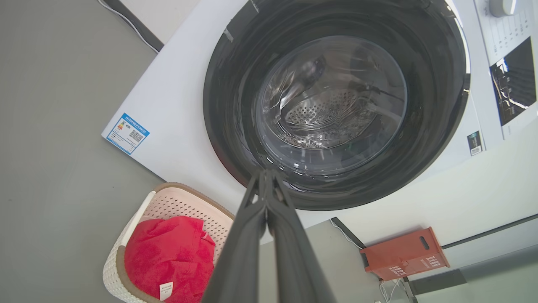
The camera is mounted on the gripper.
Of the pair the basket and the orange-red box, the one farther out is the orange-red box.
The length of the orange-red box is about 47.8 centimeters.
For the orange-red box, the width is 26.0 centimeters.
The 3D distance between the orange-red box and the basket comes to 145.7 centimeters.
